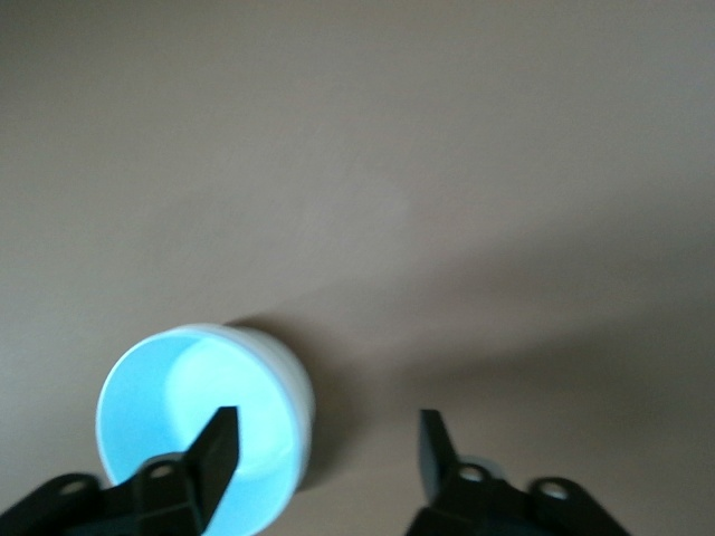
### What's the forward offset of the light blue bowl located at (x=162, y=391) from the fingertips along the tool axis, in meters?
That'd be 0.11 m.

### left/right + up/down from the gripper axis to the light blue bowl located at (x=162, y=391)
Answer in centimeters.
Aligning the claw with the light blue bowl located at (x=162, y=391) in gripper coordinates takes 12 cm left and 3 cm down.

